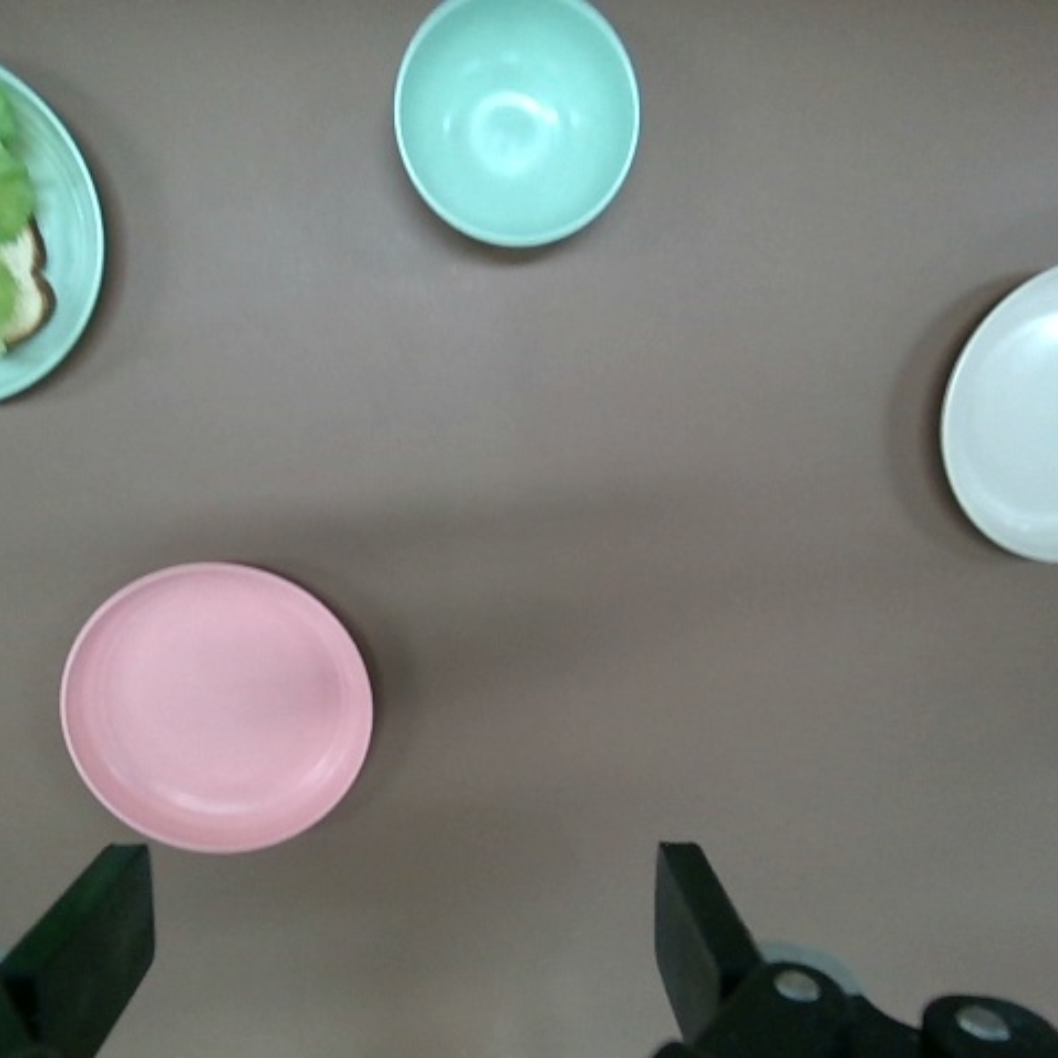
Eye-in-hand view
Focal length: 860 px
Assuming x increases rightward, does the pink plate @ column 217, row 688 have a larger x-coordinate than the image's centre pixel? no
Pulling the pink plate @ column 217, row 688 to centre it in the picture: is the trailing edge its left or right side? left
